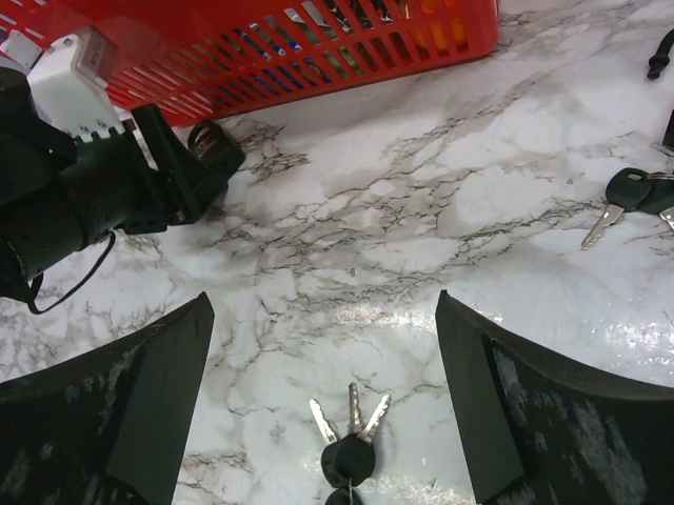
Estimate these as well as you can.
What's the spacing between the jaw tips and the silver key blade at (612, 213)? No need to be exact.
Distance is 20 centimetres.
